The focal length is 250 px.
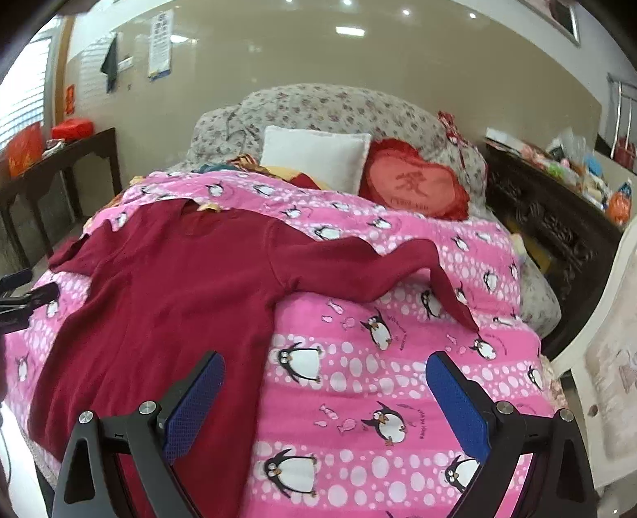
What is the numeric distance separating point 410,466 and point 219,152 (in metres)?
1.16

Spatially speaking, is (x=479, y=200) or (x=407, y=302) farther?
(x=479, y=200)

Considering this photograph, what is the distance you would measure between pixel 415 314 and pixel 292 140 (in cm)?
79.6

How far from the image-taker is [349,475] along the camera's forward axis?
6.87 inches

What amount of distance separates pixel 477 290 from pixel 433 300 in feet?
0.56

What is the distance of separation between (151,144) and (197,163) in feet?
2.35

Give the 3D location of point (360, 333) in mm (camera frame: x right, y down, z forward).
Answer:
(53, 93, 304)

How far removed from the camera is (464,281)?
1.455 feet

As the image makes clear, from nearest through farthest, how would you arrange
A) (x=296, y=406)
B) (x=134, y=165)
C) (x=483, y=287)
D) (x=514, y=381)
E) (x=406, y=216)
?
(x=296, y=406) → (x=514, y=381) → (x=483, y=287) → (x=406, y=216) → (x=134, y=165)

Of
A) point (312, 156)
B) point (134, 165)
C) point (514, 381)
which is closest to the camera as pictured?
point (514, 381)

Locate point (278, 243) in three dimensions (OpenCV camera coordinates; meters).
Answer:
(-0.064, -0.025, 0.399)

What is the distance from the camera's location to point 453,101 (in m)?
1.00

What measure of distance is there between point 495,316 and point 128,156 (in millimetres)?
2170

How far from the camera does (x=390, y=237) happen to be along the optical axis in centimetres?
48.2

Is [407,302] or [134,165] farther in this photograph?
[134,165]

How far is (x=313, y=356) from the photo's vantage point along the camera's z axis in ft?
0.91

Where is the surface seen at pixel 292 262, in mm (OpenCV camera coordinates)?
(-36, 5, 358)

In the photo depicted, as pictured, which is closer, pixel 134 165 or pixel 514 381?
pixel 514 381

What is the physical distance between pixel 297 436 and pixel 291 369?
7.9cm

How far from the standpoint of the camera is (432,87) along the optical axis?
0.99 meters

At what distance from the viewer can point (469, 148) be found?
3.003 feet

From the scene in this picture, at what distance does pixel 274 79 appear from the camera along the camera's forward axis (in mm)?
1055

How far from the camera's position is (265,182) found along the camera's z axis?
63.0 centimetres
